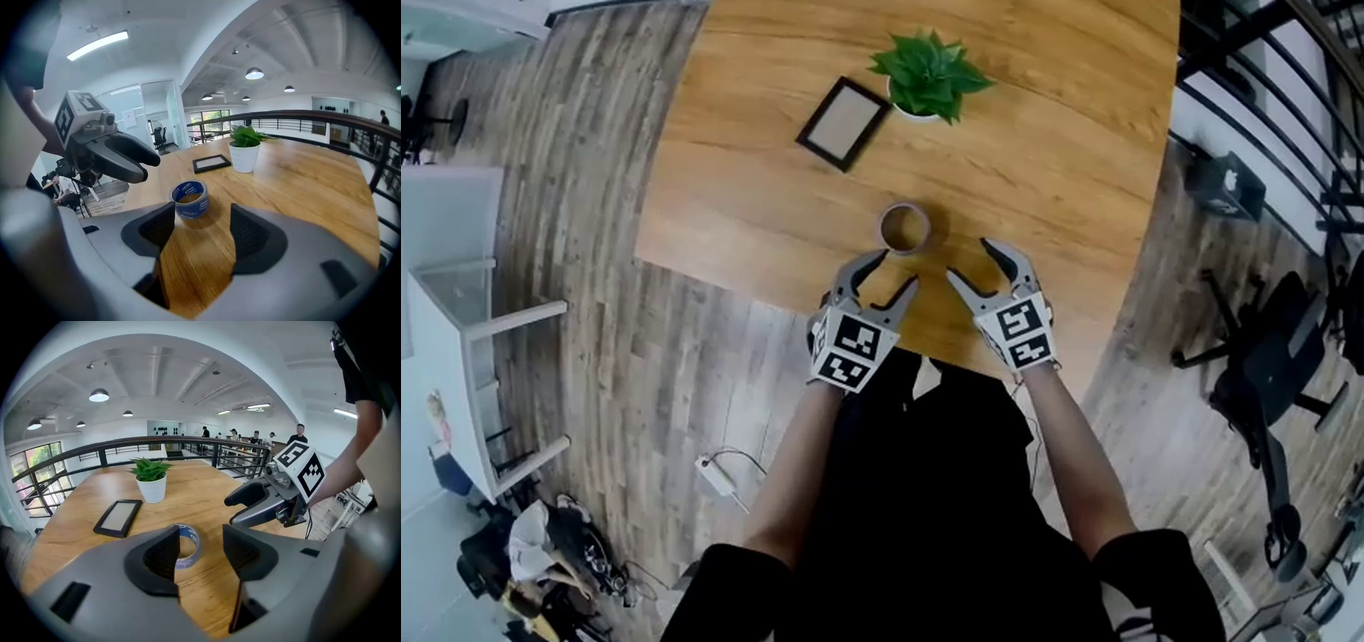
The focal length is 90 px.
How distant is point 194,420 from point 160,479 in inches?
245.53

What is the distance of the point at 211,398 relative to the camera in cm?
420.4

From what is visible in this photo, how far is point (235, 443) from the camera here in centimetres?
124.4

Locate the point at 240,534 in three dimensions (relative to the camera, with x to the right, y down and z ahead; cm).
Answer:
(3.3, 4.6, 6.9)

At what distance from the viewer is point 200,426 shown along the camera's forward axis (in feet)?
18.42

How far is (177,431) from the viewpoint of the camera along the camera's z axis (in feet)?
17.63

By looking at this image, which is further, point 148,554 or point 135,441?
point 135,441

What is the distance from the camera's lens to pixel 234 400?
13.306 feet

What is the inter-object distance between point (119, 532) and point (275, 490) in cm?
37.2

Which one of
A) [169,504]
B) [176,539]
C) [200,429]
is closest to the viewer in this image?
[176,539]

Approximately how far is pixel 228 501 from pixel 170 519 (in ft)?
0.59

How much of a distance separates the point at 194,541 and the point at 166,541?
0.563ft

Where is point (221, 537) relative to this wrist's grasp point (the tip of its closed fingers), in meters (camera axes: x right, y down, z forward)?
(0.046, 0.101, 0.115)

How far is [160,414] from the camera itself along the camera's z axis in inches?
174.96

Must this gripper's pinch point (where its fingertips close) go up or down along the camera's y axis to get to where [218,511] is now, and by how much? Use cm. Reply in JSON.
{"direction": "down", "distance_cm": 5.8}

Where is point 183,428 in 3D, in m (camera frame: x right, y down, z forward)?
(-1.112, -3.194, 5.428)

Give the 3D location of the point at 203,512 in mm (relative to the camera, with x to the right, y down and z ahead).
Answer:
(9, 111, 309)

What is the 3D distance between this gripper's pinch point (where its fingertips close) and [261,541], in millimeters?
67

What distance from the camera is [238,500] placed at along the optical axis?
216 mm

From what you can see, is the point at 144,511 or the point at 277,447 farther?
the point at 277,447

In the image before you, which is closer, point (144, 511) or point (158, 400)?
point (144, 511)

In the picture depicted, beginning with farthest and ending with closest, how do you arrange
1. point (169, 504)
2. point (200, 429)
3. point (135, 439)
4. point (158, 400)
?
1. point (200, 429)
2. point (158, 400)
3. point (135, 439)
4. point (169, 504)

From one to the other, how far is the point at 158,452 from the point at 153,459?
14.748 feet

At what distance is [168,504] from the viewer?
32.8 centimetres

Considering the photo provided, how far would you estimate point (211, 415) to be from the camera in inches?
217.31

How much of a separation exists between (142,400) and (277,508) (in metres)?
6.29

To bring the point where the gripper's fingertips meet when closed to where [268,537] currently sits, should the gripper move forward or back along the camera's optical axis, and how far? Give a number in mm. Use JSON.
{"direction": "back", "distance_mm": 54}
